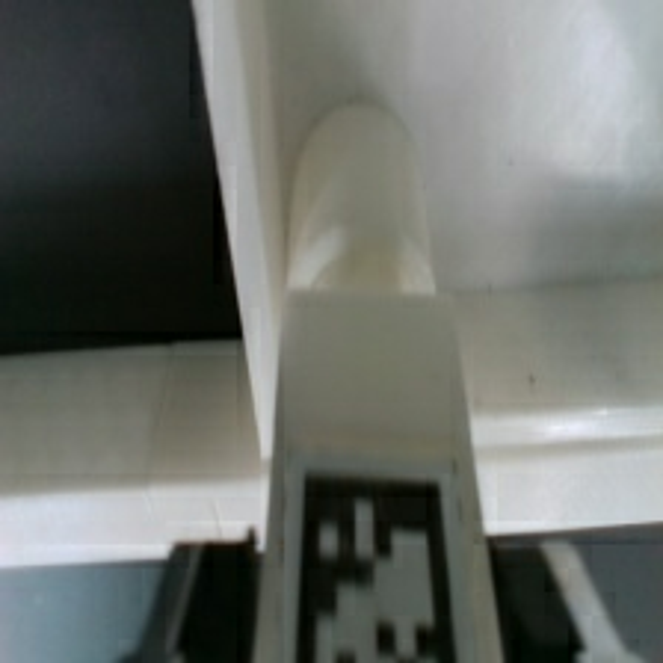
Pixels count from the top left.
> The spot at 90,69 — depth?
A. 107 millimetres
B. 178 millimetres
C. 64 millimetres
A.
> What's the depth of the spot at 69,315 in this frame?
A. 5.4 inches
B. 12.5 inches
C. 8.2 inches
A.
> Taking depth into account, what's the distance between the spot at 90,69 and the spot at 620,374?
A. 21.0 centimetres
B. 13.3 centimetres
B.
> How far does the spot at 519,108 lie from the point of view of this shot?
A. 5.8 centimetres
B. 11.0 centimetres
B.
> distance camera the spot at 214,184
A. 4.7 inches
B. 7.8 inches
A.
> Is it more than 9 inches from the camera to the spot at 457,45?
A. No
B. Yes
A.
